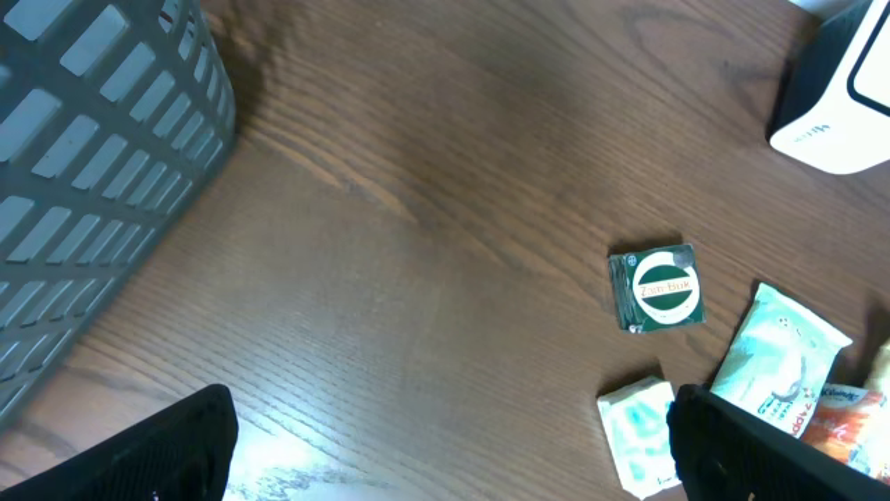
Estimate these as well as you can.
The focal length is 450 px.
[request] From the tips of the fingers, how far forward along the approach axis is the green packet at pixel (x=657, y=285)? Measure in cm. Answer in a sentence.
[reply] In the pointing direction, the distance still to close between the jaws and the green packet at pixel (x=657, y=285) is 22.8 cm.
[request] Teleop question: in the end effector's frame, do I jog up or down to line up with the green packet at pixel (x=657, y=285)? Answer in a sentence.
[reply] In the gripper's own frame, pointing straight at the green packet at pixel (x=657, y=285) requires the gripper to move down.
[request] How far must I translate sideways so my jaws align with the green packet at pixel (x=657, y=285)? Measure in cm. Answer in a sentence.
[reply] The sideways correction needed to align the end effector with the green packet at pixel (x=657, y=285) is 16.1 cm to the right.
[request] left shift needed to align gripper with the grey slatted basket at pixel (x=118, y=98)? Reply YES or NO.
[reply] YES
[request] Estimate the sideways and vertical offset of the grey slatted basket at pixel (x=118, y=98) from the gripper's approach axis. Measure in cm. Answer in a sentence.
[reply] In gripper coordinates, pointing the fingers straight at the grey slatted basket at pixel (x=118, y=98) calls for a shift of 13.4 cm to the left and 4.8 cm up.
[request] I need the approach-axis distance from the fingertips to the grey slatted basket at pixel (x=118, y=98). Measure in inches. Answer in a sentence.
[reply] Projected onto the approach axis, the distance from the fingertips to the grey slatted basket at pixel (x=118, y=98) comes to 4.7 in.
